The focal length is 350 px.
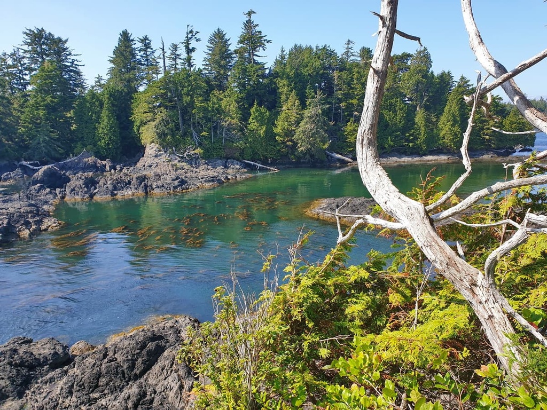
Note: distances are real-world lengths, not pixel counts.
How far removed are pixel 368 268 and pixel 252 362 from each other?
2.45 metres

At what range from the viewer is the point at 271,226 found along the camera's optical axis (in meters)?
19.9

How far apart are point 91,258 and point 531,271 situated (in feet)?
53.3

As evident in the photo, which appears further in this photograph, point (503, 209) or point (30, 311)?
point (30, 311)

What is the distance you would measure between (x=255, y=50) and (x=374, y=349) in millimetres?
55187

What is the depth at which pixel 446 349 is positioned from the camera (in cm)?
347

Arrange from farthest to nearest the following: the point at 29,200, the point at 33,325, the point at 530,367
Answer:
1. the point at 29,200
2. the point at 33,325
3. the point at 530,367

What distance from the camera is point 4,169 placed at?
38656 mm

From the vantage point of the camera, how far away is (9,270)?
14625 mm

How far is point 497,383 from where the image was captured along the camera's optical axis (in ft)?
8.07

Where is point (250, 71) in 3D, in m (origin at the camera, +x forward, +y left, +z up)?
(48.56, 3.17, 18.62)

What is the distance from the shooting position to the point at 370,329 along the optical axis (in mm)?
4480

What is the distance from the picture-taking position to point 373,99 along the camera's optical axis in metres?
3.97

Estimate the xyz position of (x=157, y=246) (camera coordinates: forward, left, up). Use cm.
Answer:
(1717, 574, -205)

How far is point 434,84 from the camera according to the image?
56594 millimetres

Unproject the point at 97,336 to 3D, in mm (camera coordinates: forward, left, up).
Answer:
(9516, 4819, -3605)

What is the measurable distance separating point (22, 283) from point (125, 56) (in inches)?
1874

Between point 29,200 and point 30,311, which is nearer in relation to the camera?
point 30,311

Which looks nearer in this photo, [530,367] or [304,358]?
[530,367]

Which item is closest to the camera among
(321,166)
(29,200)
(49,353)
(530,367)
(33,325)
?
(530,367)

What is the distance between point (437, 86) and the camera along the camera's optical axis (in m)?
57.4

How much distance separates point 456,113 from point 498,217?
5280 centimetres

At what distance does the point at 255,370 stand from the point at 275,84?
171ft
